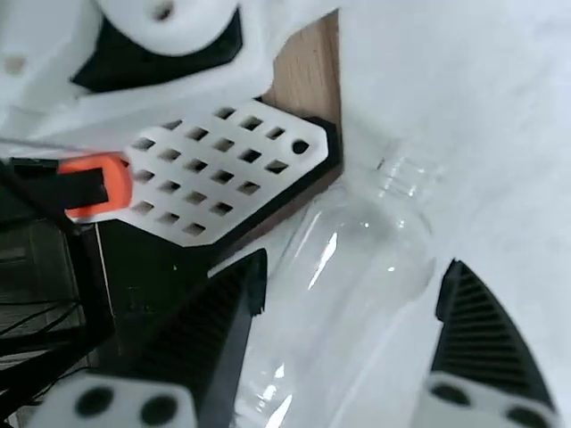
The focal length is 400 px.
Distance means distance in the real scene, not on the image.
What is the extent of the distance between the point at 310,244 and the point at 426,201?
0.045m

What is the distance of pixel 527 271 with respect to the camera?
143 mm

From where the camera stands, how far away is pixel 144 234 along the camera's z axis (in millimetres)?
159

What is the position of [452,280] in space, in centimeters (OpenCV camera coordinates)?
(4.7, 1.9, 11.8)

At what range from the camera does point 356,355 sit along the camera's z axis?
15.2 cm

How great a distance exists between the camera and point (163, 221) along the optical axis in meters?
0.145

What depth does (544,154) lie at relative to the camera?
0.462ft

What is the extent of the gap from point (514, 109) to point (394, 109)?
4.1cm

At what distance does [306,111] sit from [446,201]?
0.060 metres

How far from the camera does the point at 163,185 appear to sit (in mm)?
144

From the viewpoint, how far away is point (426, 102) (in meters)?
0.142

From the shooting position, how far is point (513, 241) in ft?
0.469

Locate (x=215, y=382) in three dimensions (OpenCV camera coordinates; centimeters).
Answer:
(-1.7, 3.6, 8.6)

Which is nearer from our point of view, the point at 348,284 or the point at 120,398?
the point at 120,398

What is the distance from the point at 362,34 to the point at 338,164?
0.046 metres

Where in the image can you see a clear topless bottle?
(358,259)

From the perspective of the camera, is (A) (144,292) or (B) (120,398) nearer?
(B) (120,398)

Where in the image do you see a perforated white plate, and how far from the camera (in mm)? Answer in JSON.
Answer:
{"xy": [222, 170], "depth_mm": 142}
